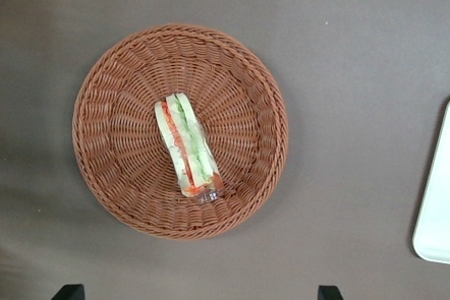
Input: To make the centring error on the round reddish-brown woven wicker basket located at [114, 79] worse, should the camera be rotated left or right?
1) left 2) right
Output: 2) right
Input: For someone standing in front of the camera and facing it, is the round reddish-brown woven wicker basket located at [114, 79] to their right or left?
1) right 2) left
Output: 1) right
